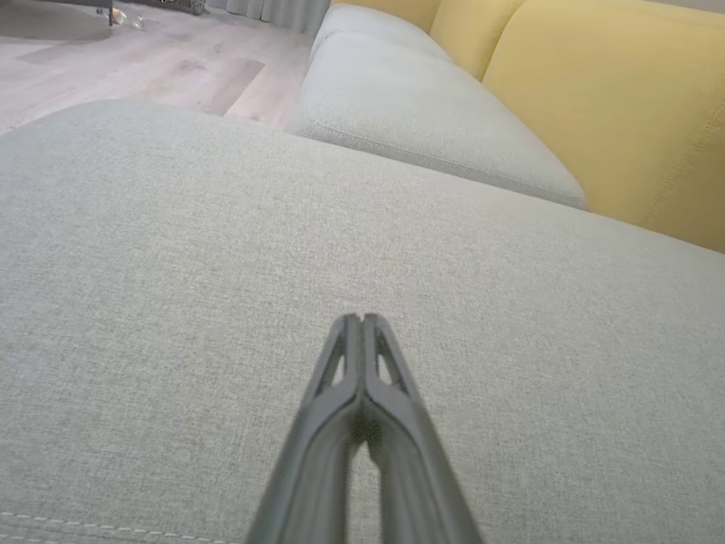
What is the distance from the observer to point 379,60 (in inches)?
44.84

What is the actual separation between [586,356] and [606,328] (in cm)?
4.9

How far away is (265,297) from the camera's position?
0.278m

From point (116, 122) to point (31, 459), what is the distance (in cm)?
35.6

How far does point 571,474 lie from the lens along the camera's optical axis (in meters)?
0.247

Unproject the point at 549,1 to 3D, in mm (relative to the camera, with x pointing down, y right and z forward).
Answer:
(-813, 561, 1350)

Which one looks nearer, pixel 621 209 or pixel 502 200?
pixel 502 200

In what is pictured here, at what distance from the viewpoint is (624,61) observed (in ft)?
2.951

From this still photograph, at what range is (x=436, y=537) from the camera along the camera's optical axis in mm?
55

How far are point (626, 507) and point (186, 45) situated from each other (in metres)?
2.593

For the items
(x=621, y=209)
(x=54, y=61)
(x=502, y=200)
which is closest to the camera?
(x=502, y=200)

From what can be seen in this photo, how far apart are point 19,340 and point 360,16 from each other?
2.262m

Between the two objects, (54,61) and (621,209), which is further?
(54,61)

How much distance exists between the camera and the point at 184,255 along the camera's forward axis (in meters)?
0.288

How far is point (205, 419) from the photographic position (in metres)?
0.213

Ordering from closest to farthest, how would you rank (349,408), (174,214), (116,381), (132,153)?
(349,408) < (116,381) < (174,214) < (132,153)

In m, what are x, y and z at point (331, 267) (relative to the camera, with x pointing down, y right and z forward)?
(-0.003, -0.022, 0.316)

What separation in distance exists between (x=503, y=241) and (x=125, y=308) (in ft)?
1.049

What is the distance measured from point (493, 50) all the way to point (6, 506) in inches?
73.90

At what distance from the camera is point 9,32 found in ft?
5.513

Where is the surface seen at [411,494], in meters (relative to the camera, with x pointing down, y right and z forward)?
(0.032, 0.007, 0.062)

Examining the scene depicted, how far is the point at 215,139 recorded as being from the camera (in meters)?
0.457

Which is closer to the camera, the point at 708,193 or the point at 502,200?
the point at 502,200
